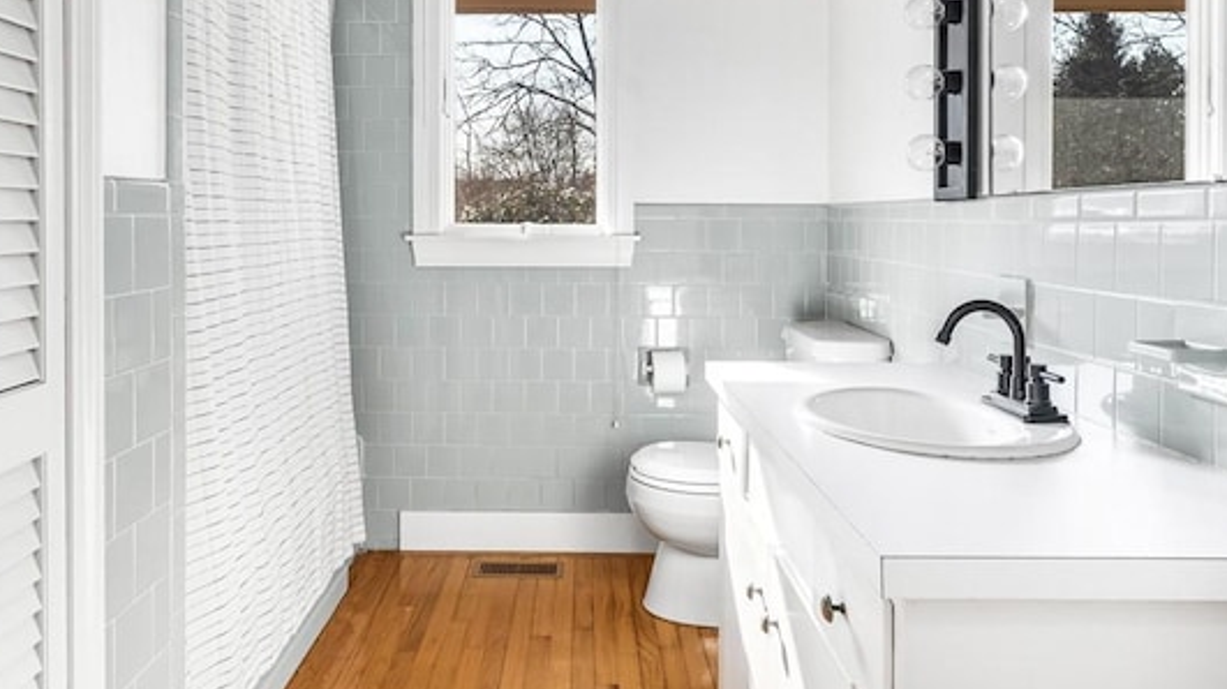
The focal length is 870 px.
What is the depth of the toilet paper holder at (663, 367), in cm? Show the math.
Edge pixels: (638, 370), (689, 370)
Actual size ≈ 18.0 cm
Apparent size = 689 − 638 = 51 px
Distance = focal length × actual size / apparent size = 870 × 18.0 / 51 = 307.1 cm
